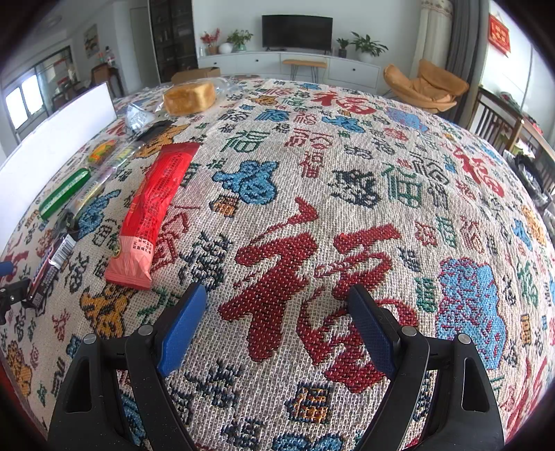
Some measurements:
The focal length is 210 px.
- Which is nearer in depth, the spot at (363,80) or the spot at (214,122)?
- It's the spot at (214,122).
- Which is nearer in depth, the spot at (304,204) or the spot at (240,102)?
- It's the spot at (304,204).
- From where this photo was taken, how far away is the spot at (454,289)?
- Depth: 112 millimetres.
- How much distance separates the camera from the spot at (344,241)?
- I'd estimate 139 millimetres.
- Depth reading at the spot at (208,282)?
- Close to 121 millimetres.
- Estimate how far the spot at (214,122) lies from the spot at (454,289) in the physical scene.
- Estimated: 319 millimetres.
